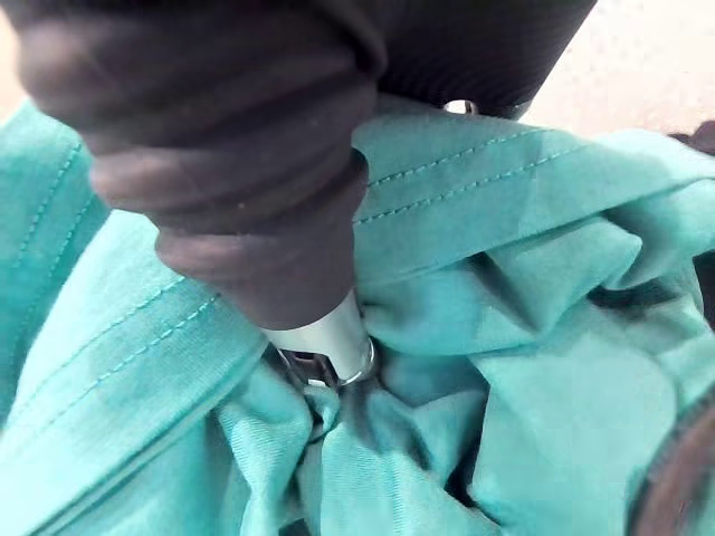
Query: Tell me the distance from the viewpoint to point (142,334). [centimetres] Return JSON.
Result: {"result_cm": 7}
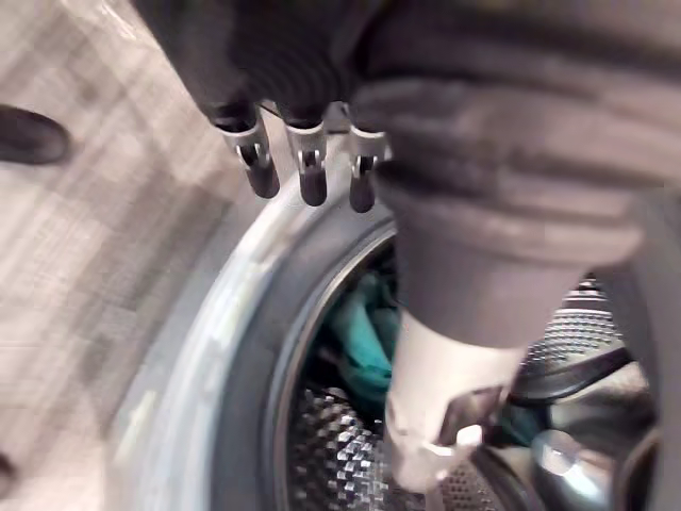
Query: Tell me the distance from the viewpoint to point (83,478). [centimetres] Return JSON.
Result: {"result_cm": 47}
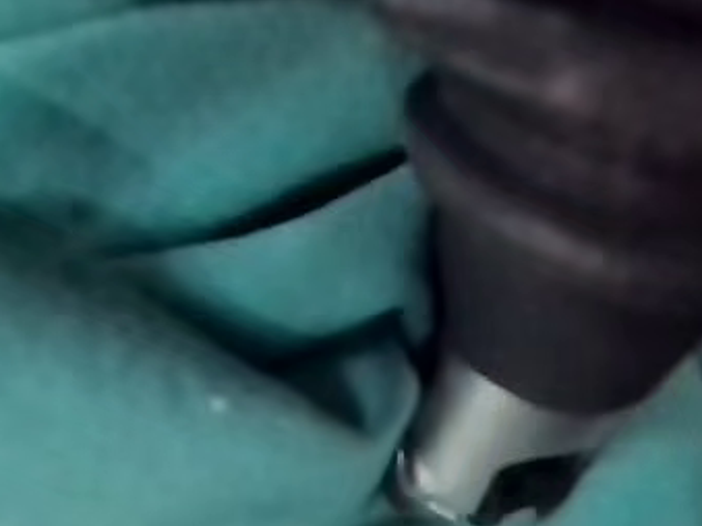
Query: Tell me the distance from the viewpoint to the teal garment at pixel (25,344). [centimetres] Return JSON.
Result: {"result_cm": 6}
